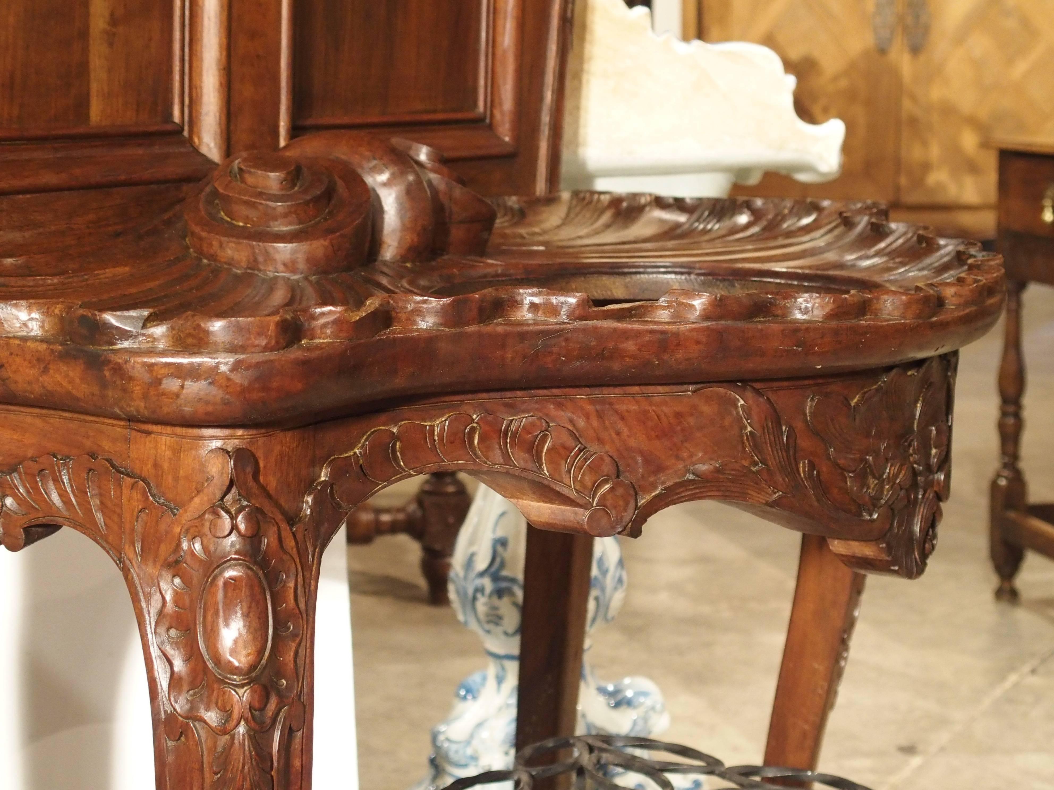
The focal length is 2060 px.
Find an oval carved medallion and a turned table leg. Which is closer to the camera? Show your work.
Oval carved medallion: at (235, 621), depth ≈ 103.1 cm
Turned table leg: at (1009, 451), depth ≈ 335.6 cm
Compare the depths: 103.1 < 335.6
Closer to the camera: oval carved medallion
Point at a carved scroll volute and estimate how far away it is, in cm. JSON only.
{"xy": [409, 195], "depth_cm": 125.6}
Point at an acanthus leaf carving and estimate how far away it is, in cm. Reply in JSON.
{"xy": [488, 456], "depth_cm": 112.8}
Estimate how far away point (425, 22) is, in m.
1.605
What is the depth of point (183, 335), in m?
1.005
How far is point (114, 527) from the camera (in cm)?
106.5
